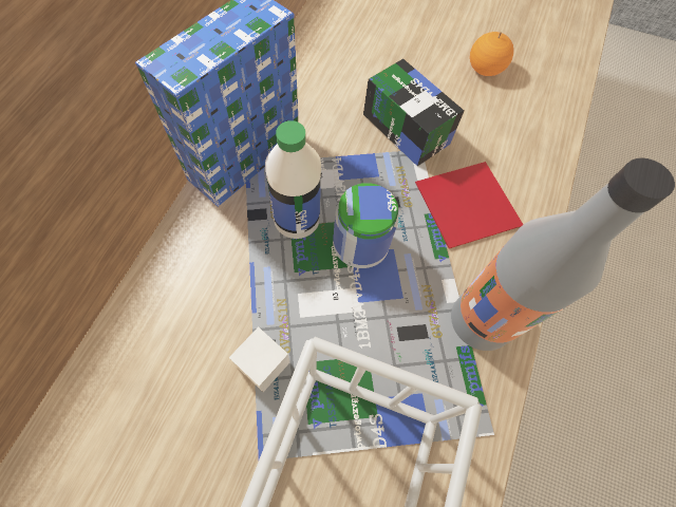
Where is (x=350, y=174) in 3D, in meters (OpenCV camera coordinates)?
(0.017, -0.112, 0.641)

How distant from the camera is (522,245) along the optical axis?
0.381 meters

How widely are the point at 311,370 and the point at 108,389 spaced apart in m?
0.239

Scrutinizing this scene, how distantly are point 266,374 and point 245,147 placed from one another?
0.938 ft

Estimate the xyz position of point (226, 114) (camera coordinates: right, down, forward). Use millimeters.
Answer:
(-126, -157, 499)

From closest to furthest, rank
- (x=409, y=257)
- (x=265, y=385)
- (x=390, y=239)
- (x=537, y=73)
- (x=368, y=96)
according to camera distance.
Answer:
1. (x=265, y=385)
2. (x=390, y=239)
3. (x=409, y=257)
4. (x=368, y=96)
5. (x=537, y=73)

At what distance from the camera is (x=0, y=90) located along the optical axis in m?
0.561

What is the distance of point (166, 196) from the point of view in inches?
41.14

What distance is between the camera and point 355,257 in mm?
546

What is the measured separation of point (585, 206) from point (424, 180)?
0.325 m

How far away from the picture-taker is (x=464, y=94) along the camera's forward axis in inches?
28.30

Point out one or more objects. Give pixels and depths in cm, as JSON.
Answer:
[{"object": "bottle", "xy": [555, 259], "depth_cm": 35.6}, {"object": "jar", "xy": [364, 225], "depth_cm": 49.8}, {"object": "box", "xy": [411, 111], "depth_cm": 60.2}]

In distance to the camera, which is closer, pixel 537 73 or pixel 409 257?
pixel 409 257

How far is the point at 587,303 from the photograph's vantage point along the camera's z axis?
1.362m

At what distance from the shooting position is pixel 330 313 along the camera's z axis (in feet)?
1.810

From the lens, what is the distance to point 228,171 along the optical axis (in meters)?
0.575

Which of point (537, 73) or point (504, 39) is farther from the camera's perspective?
point (537, 73)

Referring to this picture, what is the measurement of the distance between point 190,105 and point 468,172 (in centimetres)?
39.2
